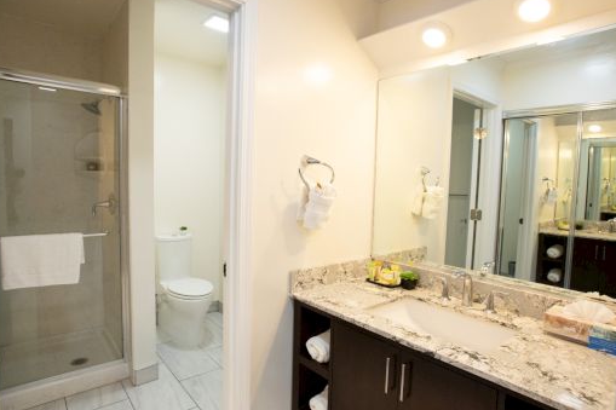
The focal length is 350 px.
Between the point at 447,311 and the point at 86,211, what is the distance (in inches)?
96.8

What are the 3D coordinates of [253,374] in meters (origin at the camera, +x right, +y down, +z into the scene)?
(-0.26, 0.80, 1.64)

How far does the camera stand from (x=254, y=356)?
1640 mm

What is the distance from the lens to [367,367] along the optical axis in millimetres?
1395

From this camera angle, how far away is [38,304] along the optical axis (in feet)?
8.22

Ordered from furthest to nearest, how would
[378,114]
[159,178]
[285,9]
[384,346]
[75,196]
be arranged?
[159,178]
[75,196]
[378,114]
[285,9]
[384,346]

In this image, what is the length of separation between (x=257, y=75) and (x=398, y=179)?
3.16 ft

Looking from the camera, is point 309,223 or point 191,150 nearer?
point 309,223

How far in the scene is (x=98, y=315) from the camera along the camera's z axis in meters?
2.56

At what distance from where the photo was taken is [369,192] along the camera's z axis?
6.71 ft

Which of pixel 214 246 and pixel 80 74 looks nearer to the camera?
pixel 80 74

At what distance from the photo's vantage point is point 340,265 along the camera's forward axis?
192cm

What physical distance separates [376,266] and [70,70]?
9.32ft

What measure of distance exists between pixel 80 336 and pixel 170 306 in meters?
0.62

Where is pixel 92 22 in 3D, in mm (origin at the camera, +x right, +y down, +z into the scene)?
(-1604, -1361, 2622)

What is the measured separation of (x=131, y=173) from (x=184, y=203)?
118 cm

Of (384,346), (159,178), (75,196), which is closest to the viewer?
(384,346)

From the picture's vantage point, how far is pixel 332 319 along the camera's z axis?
1.53 meters

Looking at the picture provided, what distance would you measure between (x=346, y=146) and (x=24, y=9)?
2504 mm

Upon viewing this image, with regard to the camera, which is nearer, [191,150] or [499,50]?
[499,50]

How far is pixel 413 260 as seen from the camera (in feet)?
6.39

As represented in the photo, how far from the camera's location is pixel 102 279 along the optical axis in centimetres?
255

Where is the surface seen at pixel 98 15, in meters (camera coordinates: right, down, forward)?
(-1.49, -1.35, 2.50)
